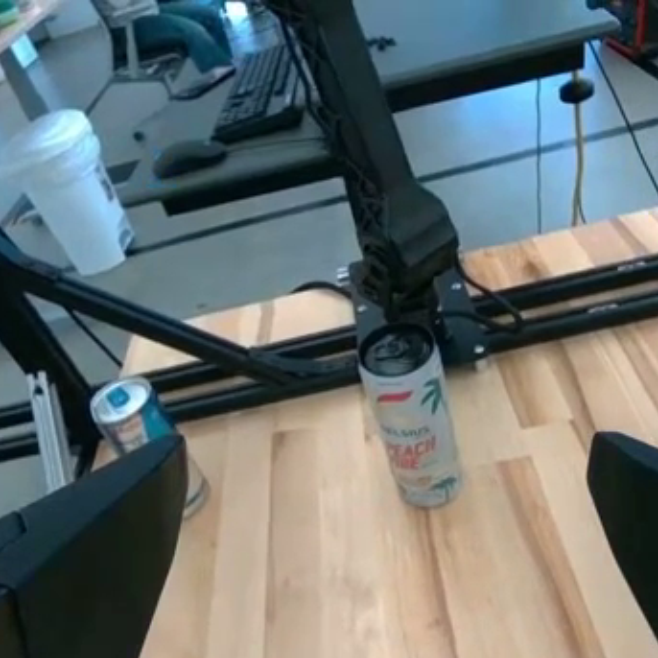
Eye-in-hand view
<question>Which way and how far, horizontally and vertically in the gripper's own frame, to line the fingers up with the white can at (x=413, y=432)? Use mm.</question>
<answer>right: 45 millimetres, then down: 157 millimetres</answer>
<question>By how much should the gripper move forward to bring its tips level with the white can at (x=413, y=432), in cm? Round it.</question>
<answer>about 30 centimetres</answer>
